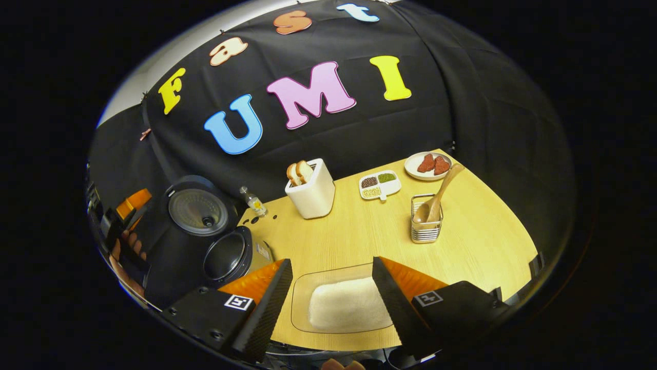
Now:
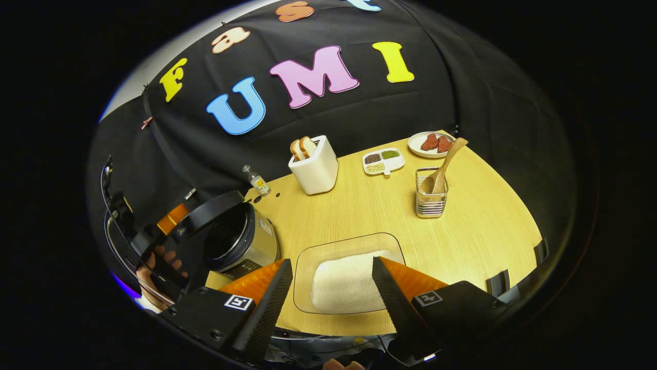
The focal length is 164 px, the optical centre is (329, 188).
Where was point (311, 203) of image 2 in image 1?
[307, 227]
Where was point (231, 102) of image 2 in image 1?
[228, 120]
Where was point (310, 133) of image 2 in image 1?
[307, 155]
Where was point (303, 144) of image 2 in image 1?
[299, 168]
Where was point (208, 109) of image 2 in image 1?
[206, 126]
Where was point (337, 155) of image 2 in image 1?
[334, 178]
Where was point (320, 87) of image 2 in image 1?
[317, 106]
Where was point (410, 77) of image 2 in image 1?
[407, 94]
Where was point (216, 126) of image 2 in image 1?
[213, 144]
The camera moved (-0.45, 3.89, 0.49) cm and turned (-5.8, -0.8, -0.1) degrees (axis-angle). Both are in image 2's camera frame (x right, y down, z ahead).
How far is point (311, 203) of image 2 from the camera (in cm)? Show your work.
Same point in image 1: (307, 227)
Lens distortion: small
Corrected for the turn = (307, 227) rotated by (5.8, 0.8, 0.1) degrees = (310, 210)
Disparity in y = 210 - 203 = 7 px, too small to triangulate
Estimated depth ≈ 58.7 cm
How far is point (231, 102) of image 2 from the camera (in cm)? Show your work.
Same point in image 1: (228, 120)
Lens distortion: too large to triangulate
Estimated depth ≈ 60.6 cm
